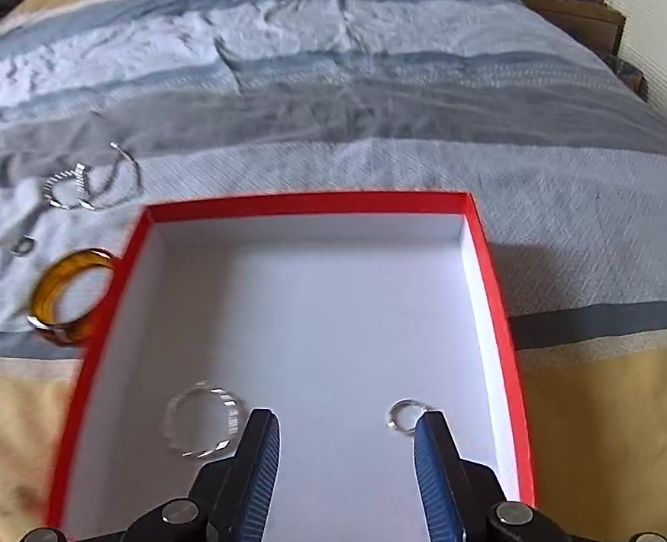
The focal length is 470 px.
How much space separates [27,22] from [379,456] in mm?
1540

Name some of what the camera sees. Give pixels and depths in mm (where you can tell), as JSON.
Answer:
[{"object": "small silver ring", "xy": [407, 415]}, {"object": "amber bangle", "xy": [71, 297]}, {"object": "red box", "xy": [497, 311], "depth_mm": 219}, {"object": "twisted silver hoop", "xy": [203, 419]}]

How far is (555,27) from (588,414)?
2.457ft

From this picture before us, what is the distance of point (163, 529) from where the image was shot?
0.067 meters

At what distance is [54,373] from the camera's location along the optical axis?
0.803 feet

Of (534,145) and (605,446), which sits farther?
(534,145)

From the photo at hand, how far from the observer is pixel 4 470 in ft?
0.649

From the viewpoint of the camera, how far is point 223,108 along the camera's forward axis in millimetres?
450

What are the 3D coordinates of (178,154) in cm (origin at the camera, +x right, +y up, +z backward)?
(-13.6, 10.3, -39.1)

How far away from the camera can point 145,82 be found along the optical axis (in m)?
0.547

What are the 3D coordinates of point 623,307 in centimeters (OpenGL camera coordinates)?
(17.9, -2.0, -25.1)

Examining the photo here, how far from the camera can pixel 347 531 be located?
0.605ft

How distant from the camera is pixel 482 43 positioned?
59.7cm

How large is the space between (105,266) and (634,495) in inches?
13.69

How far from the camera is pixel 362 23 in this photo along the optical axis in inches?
26.34

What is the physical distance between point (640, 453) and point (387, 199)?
202 millimetres

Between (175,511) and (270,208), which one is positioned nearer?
(175,511)

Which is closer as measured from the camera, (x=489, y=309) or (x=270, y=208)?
(x=489, y=309)
